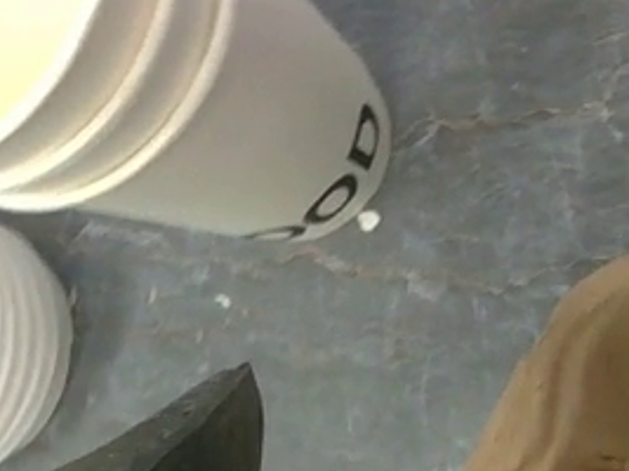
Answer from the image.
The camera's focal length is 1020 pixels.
1. How far from the camera would you say pixel x=246, y=121 is in m?
0.238
2. Which is at less depth: pixel x=229, y=396 or pixel x=78, y=151?
pixel x=229, y=396
3. How far away from the viewer does pixel x=512, y=36 sit in m?
0.306
4. camera to pixel x=467, y=302 distance pls
In m, please.
0.296
